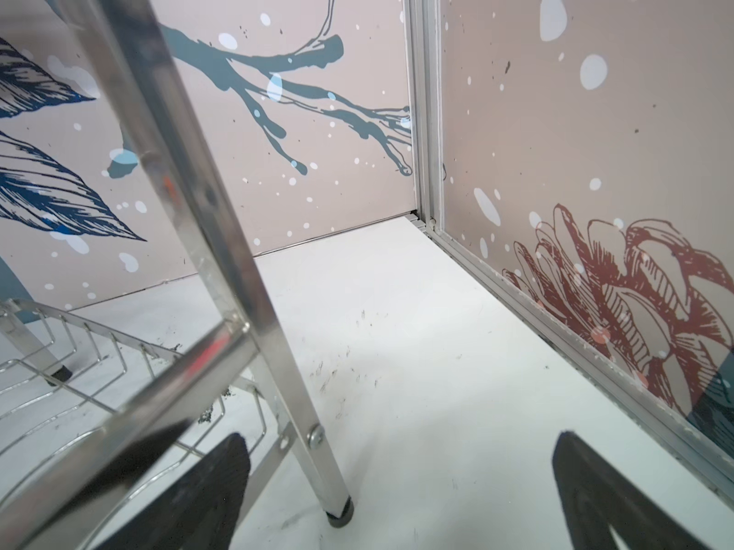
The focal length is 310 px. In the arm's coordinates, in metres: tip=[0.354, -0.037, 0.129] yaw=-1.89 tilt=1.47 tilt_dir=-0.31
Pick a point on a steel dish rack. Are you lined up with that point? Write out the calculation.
Steel dish rack: at (78, 413)
Spot straight below the gripper: below the picture
Offset right in the picture ≈ -0.282 m
Offset up in the picture ≈ 0.111 m
Picture right, in the arm's axes = (cos(yaw), sin(yaw)) = (cos(-1.89), sin(-1.89)) = (-0.314, -0.949)
Picture up, in the arm's axes = (-sin(yaw), cos(yaw)) = (0.949, -0.314)
Move = offset right × picture right + offset up × picture up = -0.282 × (-0.314, -0.949) + 0.111 × (0.949, -0.314) = (0.194, 0.233) m
Target = tip + move = (0.354, -0.037) + (0.194, 0.233) = (0.548, 0.196) m
Distance to move = √(0.194² + 0.233²) = 0.303 m
Lined up (within 0.02 m)? 0.303 ≥ 0.02, so no
